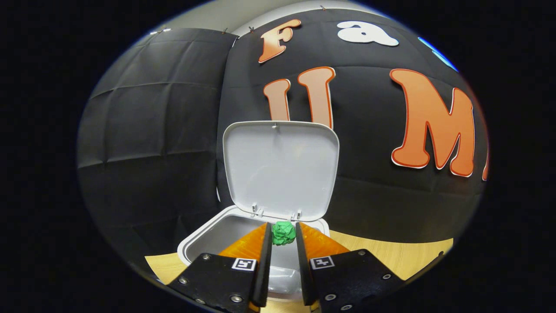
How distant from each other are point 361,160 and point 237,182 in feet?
1.13

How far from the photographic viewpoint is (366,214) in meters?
0.39

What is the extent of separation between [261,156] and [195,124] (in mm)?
596

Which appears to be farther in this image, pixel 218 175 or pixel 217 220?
pixel 218 175

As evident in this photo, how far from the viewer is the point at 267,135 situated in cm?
22.5

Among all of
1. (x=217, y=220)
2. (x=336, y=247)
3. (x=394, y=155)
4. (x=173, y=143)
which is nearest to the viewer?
(x=336, y=247)

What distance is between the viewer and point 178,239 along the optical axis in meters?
0.58

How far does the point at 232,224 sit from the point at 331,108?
1.453 feet

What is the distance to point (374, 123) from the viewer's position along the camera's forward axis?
0.31 m

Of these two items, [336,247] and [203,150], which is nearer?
[336,247]

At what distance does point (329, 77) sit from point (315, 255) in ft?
1.46

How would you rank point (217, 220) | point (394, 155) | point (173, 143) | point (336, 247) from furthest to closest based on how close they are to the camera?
1. point (173, 143)
2. point (394, 155)
3. point (217, 220)
4. point (336, 247)

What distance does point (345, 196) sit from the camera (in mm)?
427

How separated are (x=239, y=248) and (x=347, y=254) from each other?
0.285 ft

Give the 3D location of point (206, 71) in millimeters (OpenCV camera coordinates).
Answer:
(-399, -561, 545)

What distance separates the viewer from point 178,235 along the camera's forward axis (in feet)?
1.95

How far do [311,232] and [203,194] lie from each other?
2.621 ft

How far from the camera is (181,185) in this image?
0.71 meters

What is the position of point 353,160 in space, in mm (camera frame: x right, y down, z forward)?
(227, 0, 378)

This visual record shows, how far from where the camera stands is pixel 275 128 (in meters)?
0.22

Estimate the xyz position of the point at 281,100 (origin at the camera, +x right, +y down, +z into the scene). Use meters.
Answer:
(0.010, -0.251, 0.470)

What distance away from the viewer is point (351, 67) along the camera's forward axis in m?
0.29

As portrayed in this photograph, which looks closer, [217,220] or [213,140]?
[217,220]
